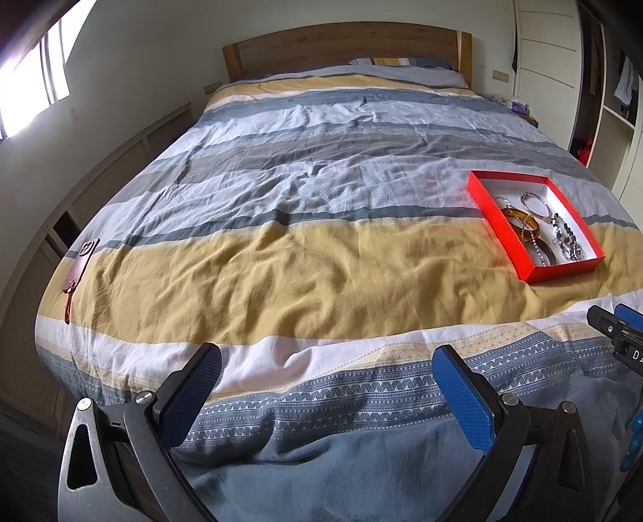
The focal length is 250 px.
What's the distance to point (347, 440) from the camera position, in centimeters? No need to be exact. The camera is 14 centimeters from point (347, 440).
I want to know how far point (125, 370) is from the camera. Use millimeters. 208 millimeters from the camera.
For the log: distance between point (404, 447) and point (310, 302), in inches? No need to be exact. Approximately 6 inches.
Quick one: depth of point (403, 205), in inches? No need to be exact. I'd estimate 13 inches.
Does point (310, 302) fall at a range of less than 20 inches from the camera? yes
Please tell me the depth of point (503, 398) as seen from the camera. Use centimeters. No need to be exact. I'd estimate 6 centimeters.
